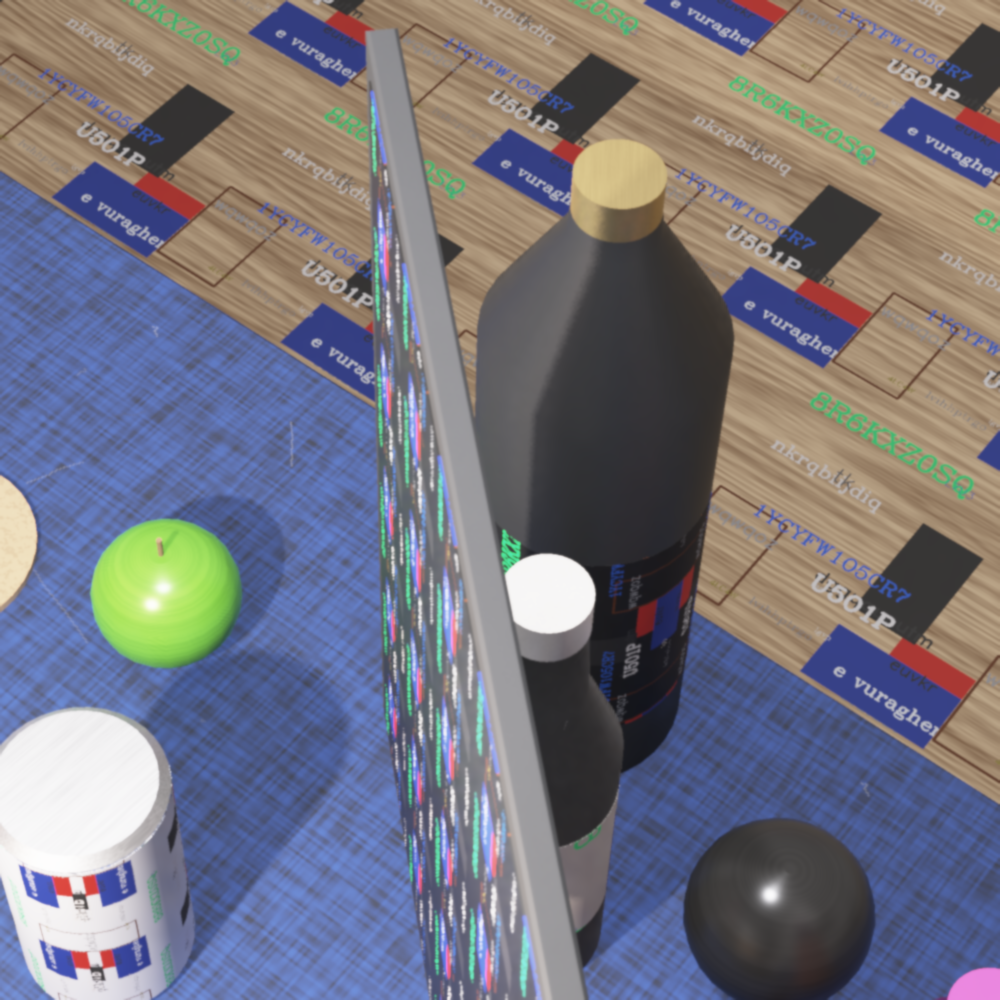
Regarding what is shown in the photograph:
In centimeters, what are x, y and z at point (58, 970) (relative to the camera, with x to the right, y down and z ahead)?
(-16.3, 17.4, 94.5)

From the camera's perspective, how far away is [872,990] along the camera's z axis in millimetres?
986

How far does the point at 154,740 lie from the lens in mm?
907

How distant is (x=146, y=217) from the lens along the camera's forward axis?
2360mm

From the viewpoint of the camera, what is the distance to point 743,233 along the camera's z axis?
7.763ft

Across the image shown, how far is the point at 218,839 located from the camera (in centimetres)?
101.8

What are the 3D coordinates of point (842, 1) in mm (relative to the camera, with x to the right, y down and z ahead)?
(341, -497, 2550)

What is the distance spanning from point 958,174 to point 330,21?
2.065ft

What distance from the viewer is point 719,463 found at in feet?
7.251

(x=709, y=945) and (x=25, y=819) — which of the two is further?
(x=709, y=945)

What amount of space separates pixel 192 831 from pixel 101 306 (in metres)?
0.278

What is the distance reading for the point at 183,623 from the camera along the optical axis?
1.025m

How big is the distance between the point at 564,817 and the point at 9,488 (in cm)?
35.3

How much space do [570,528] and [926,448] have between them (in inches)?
54.17

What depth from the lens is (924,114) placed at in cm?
246.1

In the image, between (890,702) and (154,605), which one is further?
(890,702)

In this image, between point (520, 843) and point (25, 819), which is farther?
point (25, 819)

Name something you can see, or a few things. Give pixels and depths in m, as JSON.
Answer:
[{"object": "ball", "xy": [779, 912], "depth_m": 0.929}]
